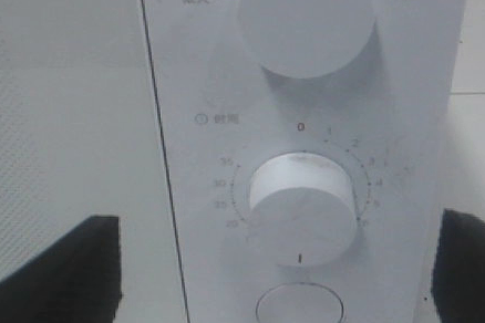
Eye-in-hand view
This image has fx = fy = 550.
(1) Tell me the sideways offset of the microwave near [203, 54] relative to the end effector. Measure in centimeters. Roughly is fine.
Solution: That's 2 cm left.
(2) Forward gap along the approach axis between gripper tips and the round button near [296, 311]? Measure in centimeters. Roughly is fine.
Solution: 8 cm forward.
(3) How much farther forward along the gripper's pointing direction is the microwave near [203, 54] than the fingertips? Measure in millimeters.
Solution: 63 mm forward.
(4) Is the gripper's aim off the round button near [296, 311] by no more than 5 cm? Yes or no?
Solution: no
